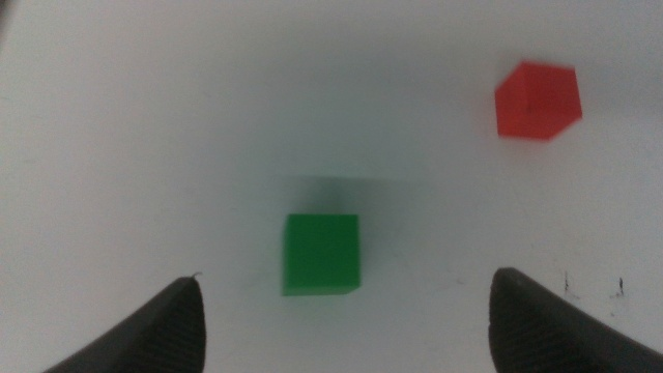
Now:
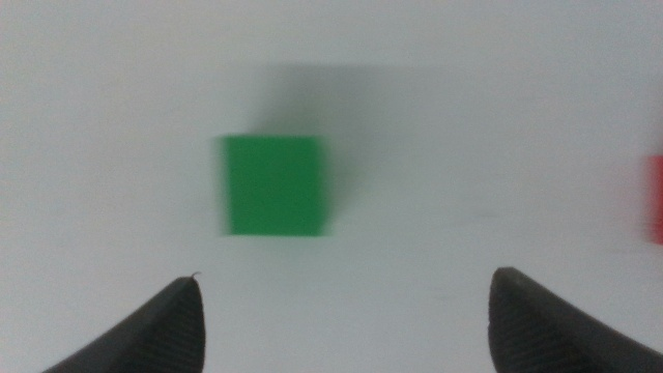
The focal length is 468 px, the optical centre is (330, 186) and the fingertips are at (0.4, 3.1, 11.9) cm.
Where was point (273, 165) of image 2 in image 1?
[322, 234]
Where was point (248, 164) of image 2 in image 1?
[303, 234]
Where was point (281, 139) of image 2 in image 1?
[328, 216]
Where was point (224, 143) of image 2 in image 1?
[287, 219]
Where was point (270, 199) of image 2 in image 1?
[320, 259]
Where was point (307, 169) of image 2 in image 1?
[347, 236]
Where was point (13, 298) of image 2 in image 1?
out of view
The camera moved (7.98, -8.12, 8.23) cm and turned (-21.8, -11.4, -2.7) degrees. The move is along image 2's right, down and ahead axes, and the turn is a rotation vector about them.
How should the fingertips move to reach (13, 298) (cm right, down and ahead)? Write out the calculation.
Same point in image 1: out of view, so can't triangulate
Depth by eye ≈ 28.3 cm
Right of the camera = (x - centre x) · depth / focal length = (13 - 330) · 28.3 / 468 = -19.2 cm
Down from the camera = (y - centre y) · depth / focal length = (298 - 186) · 28.3 / 468 = 6.8 cm
From the fingertips = (right, down, depth) - fingertips = (-19.2, 6.8, 28.3) - (0.4, 3.1, 11.9) = (-19.6, 3.7, 16.4) cm
Between the fingers? no
